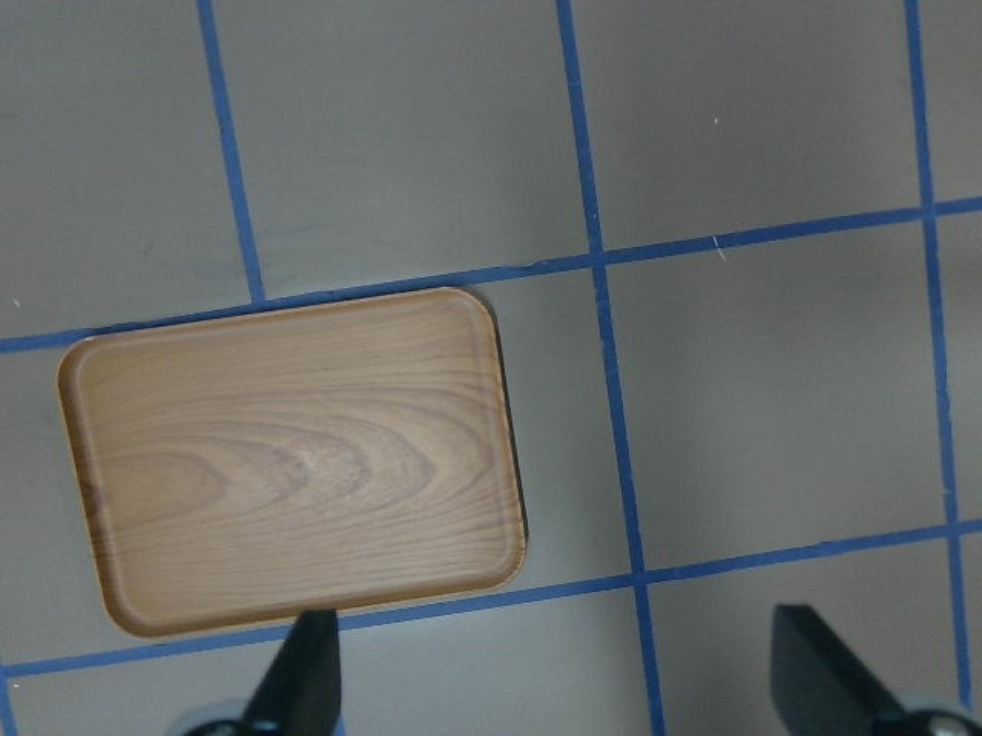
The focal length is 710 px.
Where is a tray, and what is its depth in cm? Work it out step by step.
Pixel: (281, 463)
Endpoints: (82, 492), (508, 432)
Size in pixels = √((508 − 82)² + (492 − 432)²) = 430 px
Real size ≈ 31.2 cm
Distance from the camera = focal length × real size / size in pixels = 710 × 31.2 / 430 = 51.5 cm
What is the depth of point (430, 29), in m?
0.493
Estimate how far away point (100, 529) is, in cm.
52.0
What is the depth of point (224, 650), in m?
0.535
